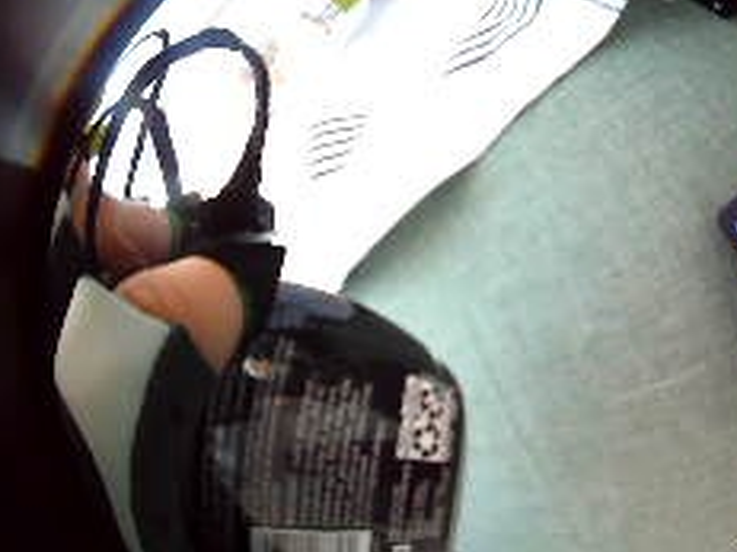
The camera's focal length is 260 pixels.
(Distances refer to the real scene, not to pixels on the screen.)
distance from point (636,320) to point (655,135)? 9.2 cm.
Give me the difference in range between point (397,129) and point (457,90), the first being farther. 3.0 cm.
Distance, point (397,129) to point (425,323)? 13.8 cm.
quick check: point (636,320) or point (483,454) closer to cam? Point (636,320).
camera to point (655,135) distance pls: 5.4 cm.
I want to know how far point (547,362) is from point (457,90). 17.7 cm.
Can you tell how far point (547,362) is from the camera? 10.5 cm.
